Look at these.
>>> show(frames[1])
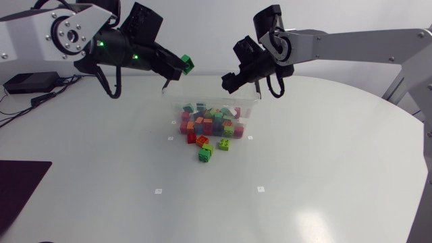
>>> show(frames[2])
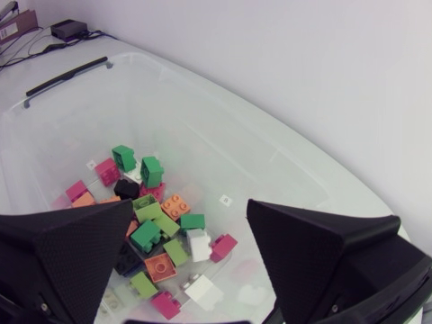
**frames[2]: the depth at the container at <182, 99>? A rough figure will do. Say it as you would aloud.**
twenty-one centimetres

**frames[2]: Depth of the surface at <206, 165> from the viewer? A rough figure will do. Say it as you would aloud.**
twenty-four centimetres

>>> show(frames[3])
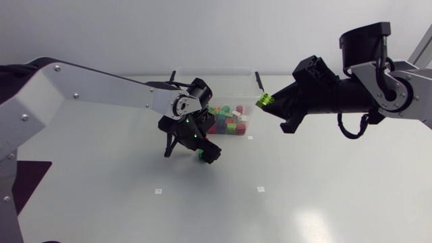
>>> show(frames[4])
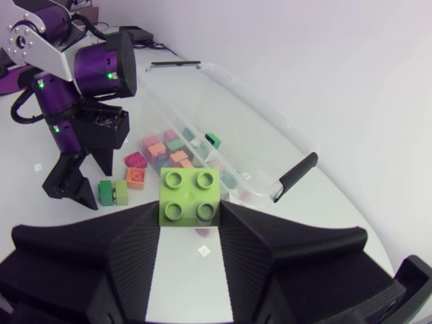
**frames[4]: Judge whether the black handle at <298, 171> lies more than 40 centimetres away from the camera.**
no

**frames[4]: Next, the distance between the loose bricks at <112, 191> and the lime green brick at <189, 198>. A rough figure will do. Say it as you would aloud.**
twenty-six centimetres

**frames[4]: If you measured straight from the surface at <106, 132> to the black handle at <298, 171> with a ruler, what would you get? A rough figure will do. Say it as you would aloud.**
twenty-two centimetres

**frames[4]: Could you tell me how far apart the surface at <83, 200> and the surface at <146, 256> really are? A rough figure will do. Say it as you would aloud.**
twenty-one centimetres

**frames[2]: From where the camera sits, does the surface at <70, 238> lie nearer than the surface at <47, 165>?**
yes

